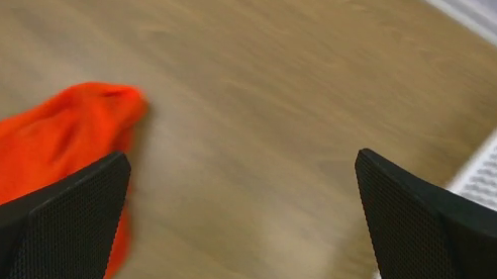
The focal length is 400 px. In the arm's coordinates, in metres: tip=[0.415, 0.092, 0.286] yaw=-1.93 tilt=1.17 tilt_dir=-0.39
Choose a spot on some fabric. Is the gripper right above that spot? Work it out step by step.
Fabric: pixel (2, 161)
Spot straight below the gripper: (230, 204)
Error right in the picture ~ -0.205 m
Error up in the picture ~ 0.035 m
Picture right, in the arm's axes = (cos(yaw), sin(yaw)) = (cos(-1.93), sin(-1.93)) = (-0.352, -0.936)
Picture up, in the arm's axes = (-sin(yaw), cos(yaw)) = (0.936, -0.352)
Move = error right * picture right + error up * picture up = -0.205 * (-0.352, -0.936) + 0.035 * (0.936, -0.352) = (0.105, 0.180) m
Target = tip + move = (0.415, 0.092) + (0.105, 0.180) = (0.520, 0.272) m
Length of the move = sqrt(0.105**2 + 0.180**2) = 0.208 m
Lined up (within 0.02 m)? 0.208 >= 0.02, so no
